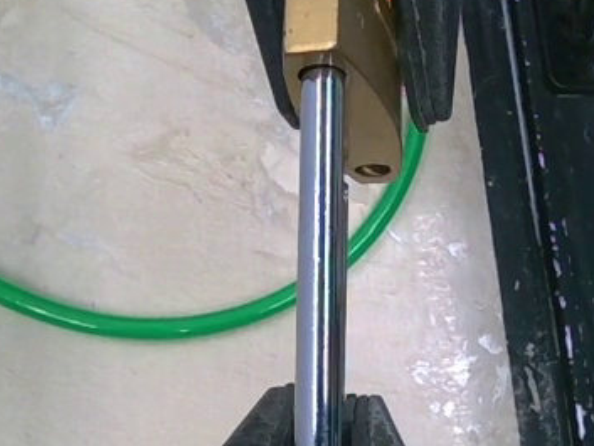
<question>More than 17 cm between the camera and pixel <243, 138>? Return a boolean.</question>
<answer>True</answer>
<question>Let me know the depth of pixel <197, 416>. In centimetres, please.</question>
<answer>About 37.2 cm.</answer>
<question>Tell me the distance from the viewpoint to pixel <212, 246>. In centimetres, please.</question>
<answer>About 40.4 cm.</answer>
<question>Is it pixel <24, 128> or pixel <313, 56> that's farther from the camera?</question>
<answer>Pixel <24, 128>.</answer>
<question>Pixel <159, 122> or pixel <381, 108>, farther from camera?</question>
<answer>Pixel <159, 122>.</answer>
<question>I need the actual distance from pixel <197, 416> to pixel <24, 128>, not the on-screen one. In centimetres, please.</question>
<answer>About 18.3 cm.</answer>
